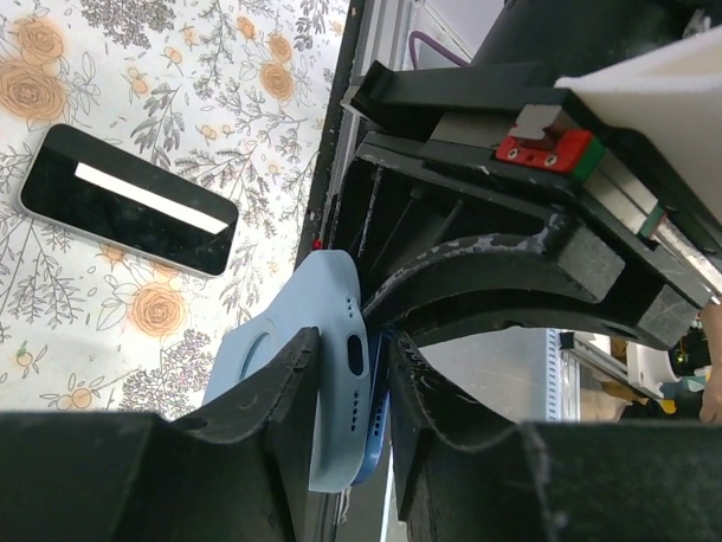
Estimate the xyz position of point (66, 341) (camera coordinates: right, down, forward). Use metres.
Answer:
(-0.193, 0.046, 0.298)

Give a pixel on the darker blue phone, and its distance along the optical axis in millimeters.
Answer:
[376, 428], 136 millimeters

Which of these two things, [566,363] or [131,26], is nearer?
[131,26]

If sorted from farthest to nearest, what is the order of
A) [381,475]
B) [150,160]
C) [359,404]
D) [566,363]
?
[566,363] > [381,475] > [150,160] > [359,404]

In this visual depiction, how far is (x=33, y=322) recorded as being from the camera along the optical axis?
0.288 meters

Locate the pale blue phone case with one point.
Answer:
(332, 297)

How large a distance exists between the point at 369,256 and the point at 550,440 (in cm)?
12.1

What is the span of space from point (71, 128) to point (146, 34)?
0.114 meters

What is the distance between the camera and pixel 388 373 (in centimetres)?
13.0

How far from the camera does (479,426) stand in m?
0.073

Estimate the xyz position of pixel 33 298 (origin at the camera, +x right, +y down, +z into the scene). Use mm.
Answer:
(-209, 18, 290)

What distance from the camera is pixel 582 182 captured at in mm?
79

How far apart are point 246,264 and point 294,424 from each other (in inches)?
12.86

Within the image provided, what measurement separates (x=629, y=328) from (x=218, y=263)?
0.322 m

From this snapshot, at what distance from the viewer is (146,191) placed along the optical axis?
34.4 centimetres

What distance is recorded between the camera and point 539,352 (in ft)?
2.388

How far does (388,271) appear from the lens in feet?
0.484

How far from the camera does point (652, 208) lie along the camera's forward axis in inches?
3.45
